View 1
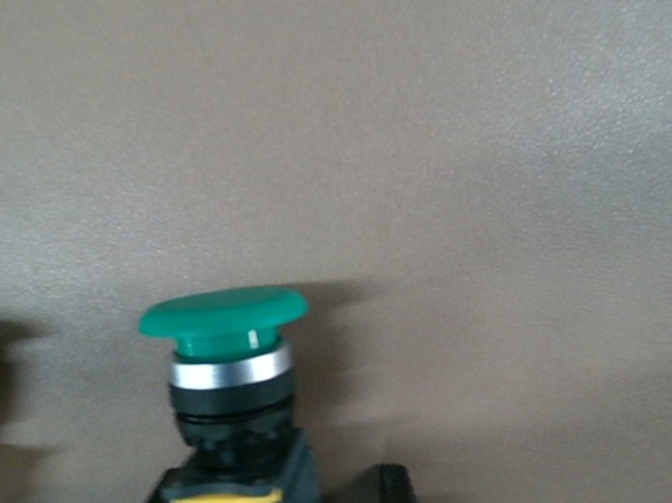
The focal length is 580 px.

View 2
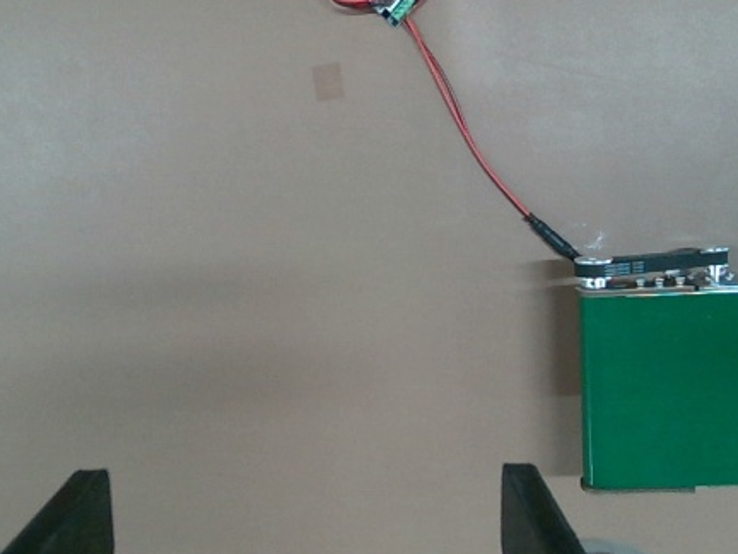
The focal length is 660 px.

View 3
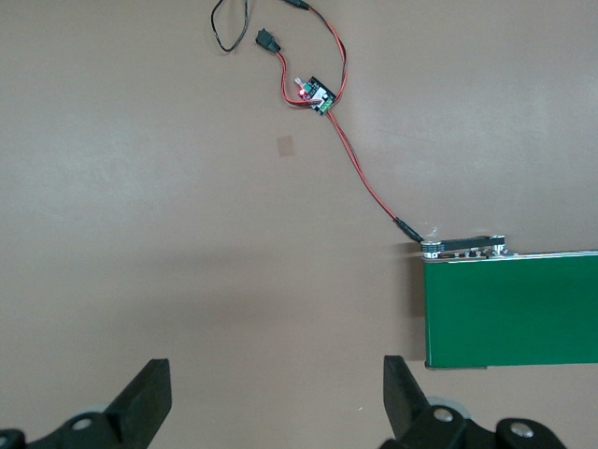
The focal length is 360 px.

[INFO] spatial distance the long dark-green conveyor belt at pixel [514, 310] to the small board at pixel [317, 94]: 0.409 m.
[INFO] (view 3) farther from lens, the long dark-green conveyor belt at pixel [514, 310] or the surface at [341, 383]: The surface at [341, 383].
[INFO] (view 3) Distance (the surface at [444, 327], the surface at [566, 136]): 0.332 m.
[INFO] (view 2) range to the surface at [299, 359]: 0.585 m.
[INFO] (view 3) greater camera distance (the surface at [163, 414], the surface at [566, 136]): The surface at [566, 136].
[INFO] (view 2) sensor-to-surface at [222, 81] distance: 0.547 m.
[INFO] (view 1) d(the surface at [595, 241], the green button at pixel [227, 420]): 0.098 m.
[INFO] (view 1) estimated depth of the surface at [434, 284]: 0.146 m.
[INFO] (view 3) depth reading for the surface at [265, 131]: 0.554 m.
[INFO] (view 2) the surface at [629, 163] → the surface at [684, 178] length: 0.046 m.
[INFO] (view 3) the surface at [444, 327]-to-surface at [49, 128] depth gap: 0.081 m.
